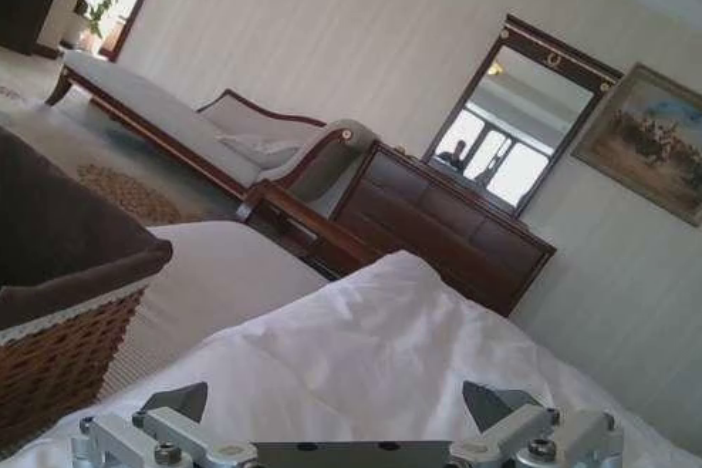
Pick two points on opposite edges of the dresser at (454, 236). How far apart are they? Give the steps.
True size ≈ 111.5 cm
Edge pixels: (352, 179), (532, 280)
Apparent size = √((532 - 352)² + (280 - 179)²) = 206 px
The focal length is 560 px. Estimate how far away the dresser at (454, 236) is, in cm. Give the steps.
Depth = focal length · true size / apparent size = 560 · 111.5 / 206 = 303.1 cm
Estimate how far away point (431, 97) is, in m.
3.47
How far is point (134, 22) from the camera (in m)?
3.99
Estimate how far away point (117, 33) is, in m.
4.09
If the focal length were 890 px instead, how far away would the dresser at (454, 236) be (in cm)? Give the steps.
Depth = focal length · true size / apparent size = 890 · 111.5 / 206 = 481.7 cm
